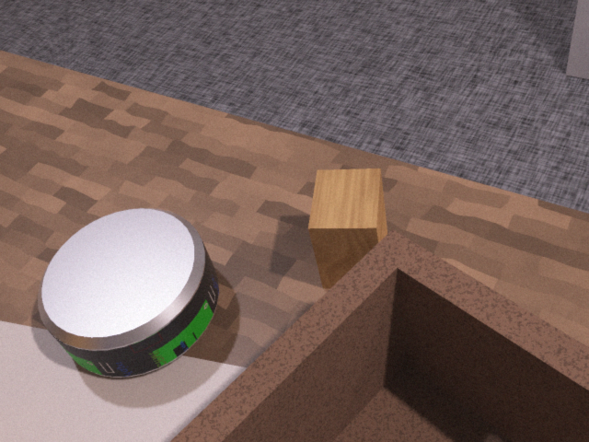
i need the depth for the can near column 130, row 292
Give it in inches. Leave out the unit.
12.0
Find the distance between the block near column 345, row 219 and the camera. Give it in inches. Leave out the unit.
11.6
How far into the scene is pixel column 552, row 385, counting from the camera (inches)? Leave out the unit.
8.3
